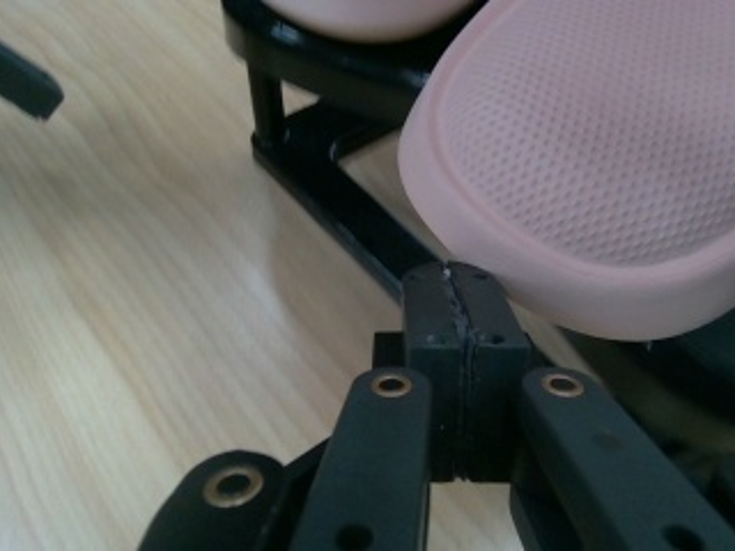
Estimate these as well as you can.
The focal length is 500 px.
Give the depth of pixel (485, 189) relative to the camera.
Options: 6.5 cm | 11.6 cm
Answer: 11.6 cm
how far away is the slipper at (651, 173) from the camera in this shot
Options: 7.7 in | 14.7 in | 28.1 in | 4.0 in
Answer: 4.0 in
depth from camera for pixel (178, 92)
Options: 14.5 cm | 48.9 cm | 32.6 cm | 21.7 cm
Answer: 32.6 cm
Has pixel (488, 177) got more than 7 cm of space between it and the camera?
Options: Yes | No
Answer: Yes
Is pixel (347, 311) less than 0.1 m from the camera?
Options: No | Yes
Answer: No
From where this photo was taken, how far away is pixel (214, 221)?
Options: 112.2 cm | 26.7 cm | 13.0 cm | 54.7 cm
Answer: 26.7 cm
